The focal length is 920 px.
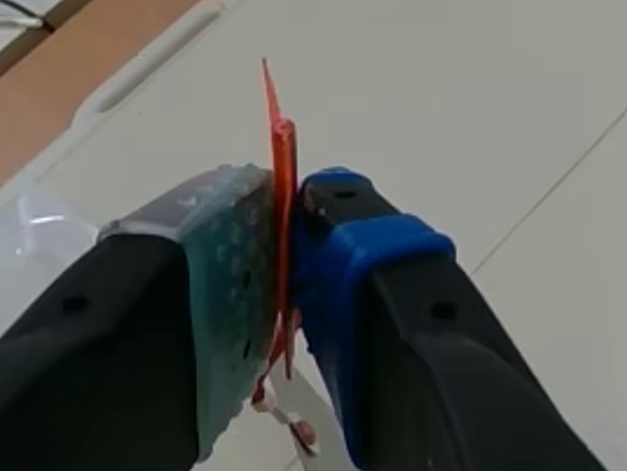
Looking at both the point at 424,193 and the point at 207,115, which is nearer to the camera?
the point at 424,193

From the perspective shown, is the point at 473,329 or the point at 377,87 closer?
the point at 473,329

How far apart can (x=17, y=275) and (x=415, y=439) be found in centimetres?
34.1

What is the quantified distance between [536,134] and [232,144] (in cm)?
16.5

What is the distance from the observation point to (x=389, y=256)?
0.102m

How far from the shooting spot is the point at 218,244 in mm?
113

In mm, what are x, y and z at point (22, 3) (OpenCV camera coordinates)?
(-335, -267, 1063)

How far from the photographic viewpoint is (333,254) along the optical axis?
109 mm

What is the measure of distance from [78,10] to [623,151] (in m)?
0.795

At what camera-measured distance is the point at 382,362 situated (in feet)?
0.321

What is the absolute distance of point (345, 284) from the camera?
10.4 centimetres

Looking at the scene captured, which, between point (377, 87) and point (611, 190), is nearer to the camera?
point (611, 190)

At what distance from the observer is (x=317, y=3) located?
1.773ft

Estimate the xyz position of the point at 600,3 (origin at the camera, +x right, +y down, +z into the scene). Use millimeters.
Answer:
(149, -120, 460)

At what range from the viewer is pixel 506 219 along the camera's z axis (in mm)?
411

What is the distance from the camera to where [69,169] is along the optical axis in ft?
1.751

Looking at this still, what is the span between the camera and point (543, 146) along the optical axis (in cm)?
42.4

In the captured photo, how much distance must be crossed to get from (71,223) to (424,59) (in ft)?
0.683

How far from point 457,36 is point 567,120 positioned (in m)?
0.088

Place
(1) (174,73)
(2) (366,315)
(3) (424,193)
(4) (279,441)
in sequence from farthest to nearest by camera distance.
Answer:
(1) (174,73)
(3) (424,193)
(4) (279,441)
(2) (366,315)

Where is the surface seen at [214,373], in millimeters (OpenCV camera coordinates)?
(-12, 17, 115)

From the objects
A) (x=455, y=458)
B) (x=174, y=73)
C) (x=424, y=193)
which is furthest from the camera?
(x=174, y=73)

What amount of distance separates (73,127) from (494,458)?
51.5cm
